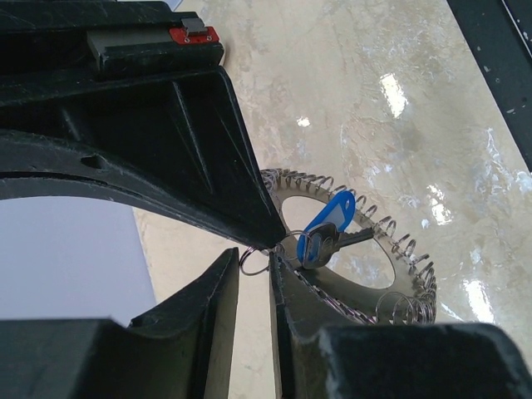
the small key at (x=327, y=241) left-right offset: 1.4 in right
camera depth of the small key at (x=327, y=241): 6.2 in
